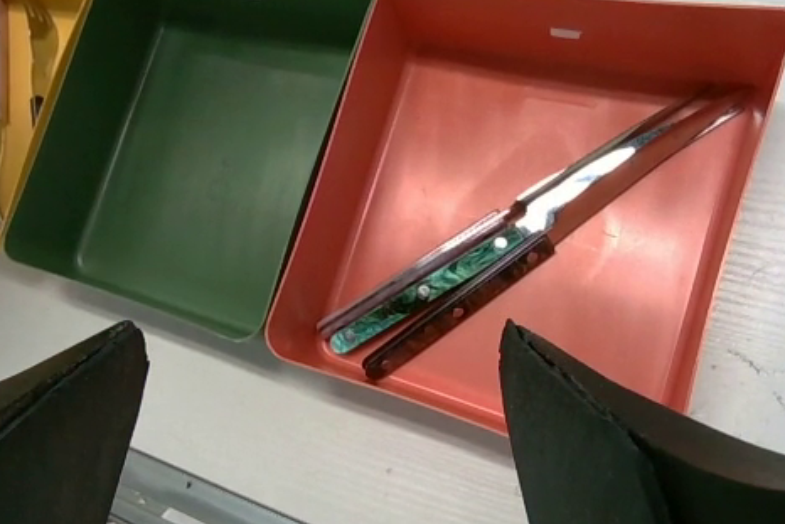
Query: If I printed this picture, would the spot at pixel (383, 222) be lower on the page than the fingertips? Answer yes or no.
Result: No.
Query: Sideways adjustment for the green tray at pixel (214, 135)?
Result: From here, 81 mm to the left.
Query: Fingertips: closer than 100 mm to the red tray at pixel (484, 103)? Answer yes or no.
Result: No
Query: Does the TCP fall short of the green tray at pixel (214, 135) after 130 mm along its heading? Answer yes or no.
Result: Yes
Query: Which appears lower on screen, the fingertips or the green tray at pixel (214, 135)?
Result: The fingertips are lower in the 2D image.
